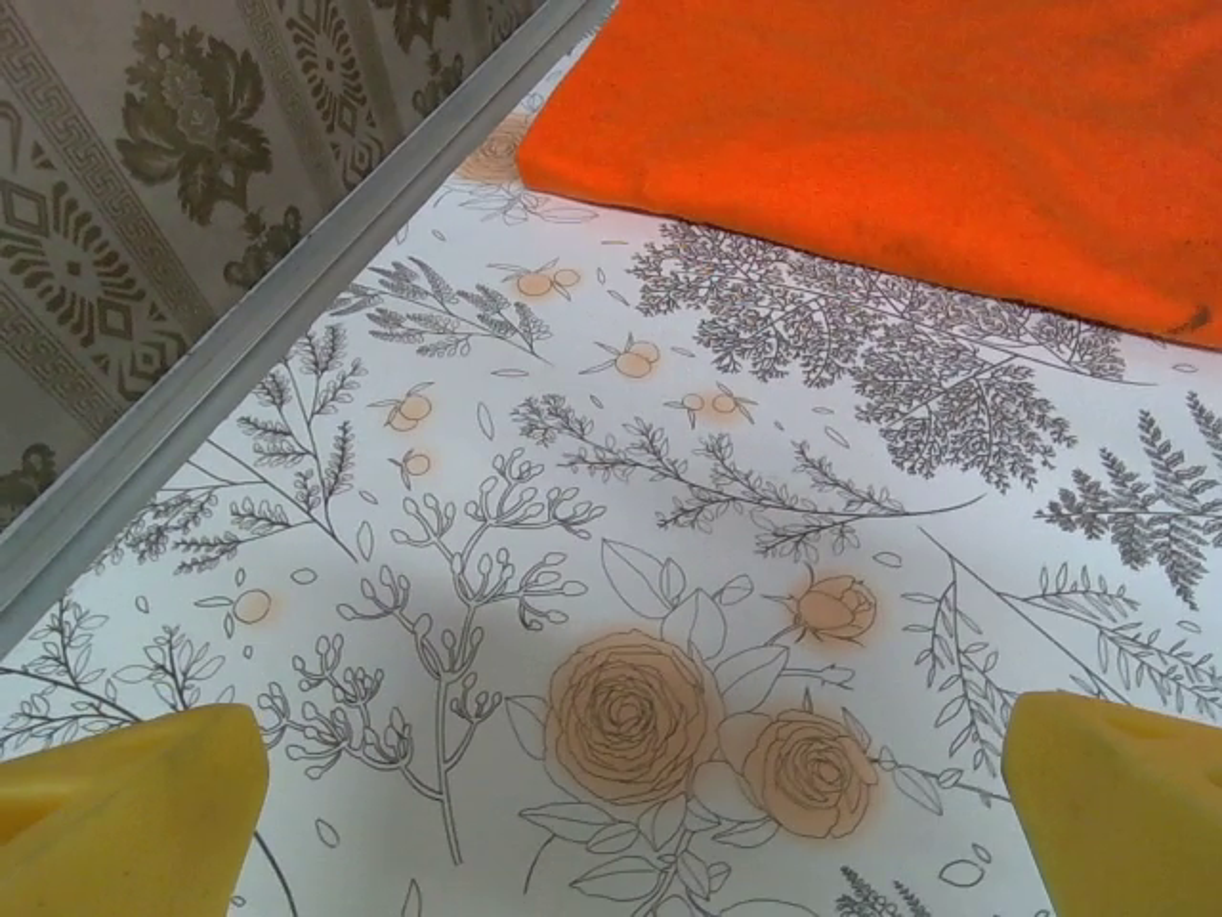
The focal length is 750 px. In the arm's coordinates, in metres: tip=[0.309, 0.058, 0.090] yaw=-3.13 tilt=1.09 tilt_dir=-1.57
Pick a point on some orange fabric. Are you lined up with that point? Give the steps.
Orange fabric: pixel (995, 148)
Going straight down, the gripper lands at: (627, 839)
Error right in the image ≈ 0.125 m
Error up in the image ≈ 0.202 m
Image right, in the arm's axes = (cos(yaw), sin(yaw)) = (cos(-3.13), sin(-3.13)) = (-1.000, -0.012)
Image up, in the arm's axes = (-sin(yaw), cos(yaw)) = (0.012, -1.000)
Move = error right × image right + error up × image up = 0.125 × (-1.000, -0.012) + 0.202 × (0.012, -1.000) = (-0.123, -0.204) m
New position = tip + move = (0.309, 0.058) + (-0.123, -0.204) = (0.186, -0.146) m
Length of the move = √((-0.123)² + (-0.204)²) = 0.238 m
Lined up (within 0.02 m)? 0.238 ≥ 0.02, so no
